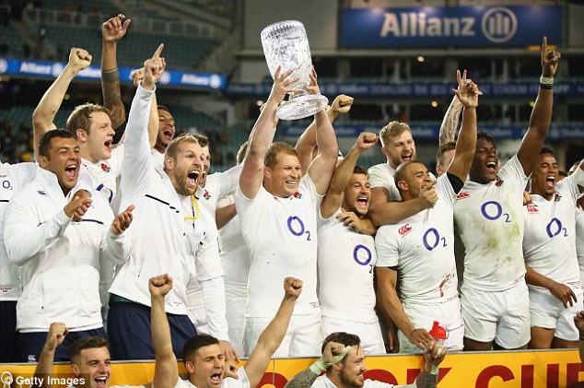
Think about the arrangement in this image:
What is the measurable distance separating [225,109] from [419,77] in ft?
24.5

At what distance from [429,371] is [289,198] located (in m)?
1.73

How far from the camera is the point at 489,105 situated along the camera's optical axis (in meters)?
62.7

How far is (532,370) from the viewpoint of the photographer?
1208cm

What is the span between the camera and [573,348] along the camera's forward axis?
40.6 feet

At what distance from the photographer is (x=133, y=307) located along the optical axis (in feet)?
35.0

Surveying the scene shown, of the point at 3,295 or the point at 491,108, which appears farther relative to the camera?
the point at 491,108

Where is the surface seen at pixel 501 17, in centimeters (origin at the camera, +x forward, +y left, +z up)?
(6281, -765, 645)

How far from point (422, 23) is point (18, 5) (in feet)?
48.8

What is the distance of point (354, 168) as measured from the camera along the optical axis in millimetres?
12484

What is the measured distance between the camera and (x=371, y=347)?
1227 centimetres

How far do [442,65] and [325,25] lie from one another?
4.68 meters

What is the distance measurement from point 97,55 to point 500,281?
152 feet

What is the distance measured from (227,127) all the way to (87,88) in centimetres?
521

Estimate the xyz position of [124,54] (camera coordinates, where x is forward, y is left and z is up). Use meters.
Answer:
(60.66, 5.89, 4.90)

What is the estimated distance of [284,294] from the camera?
1182 cm

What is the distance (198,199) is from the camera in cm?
1191

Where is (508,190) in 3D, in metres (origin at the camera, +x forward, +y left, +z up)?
(13.30, -1.67, 0.03)

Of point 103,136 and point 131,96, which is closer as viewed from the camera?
point 103,136

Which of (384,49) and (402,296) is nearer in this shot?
(402,296)

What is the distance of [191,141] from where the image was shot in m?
11.3
